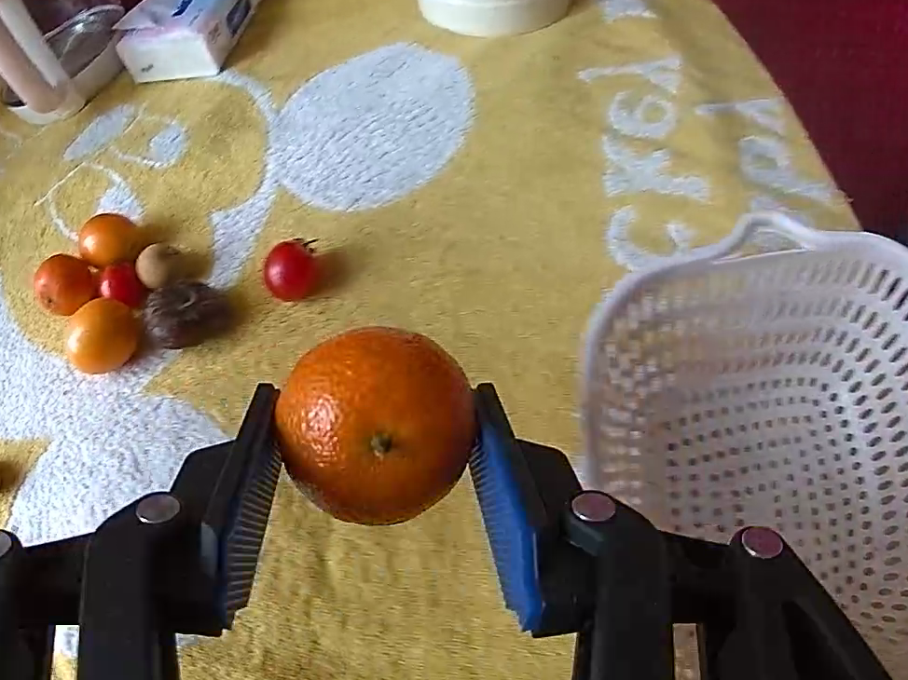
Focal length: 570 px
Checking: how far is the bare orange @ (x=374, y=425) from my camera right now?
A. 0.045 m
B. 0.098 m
B
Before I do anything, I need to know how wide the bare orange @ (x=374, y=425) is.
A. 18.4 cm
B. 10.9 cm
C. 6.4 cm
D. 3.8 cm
D
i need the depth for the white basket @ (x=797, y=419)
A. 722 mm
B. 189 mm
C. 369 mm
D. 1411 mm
B
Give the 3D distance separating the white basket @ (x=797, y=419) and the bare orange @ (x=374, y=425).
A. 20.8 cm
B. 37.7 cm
A
